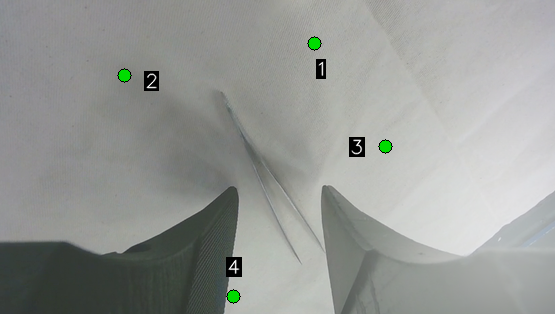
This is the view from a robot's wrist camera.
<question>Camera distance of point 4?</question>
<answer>199 millimetres.</answer>
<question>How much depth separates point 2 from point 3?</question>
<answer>Looks like 56 millimetres.</answer>
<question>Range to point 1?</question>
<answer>It's roughly 120 millimetres from the lens.</answer>
